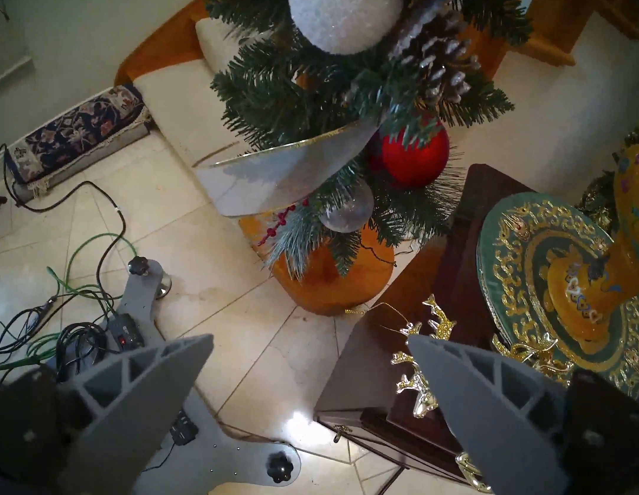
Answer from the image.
Please tell me the depth of the spot at pixel (242, 210) as seen from the camera.
Answer:
around 12.0 inches
From this vantage point, how far off is the spot at pixel (79, 53)?
Answer:
around 39.2 inches
Quick one: depth of the spot at pixel (213, 492)?
Answer:
around 25.1 inches
Distance from the spot at pixel (372, 168) to the spot at pixel (50, 307)?
Answer:
around 43.9 inches
distance from camera to the spot at pixel (469, 206)?
Answer:
around 12.1 inches
Does the gap between the lens and the spot at pixel (50, 307) exceed 70 inches?
Answer:
no
Tell me the distance from the viewpoint to the spot at pixel (162, 145).
Answer:
around 48.8 inches
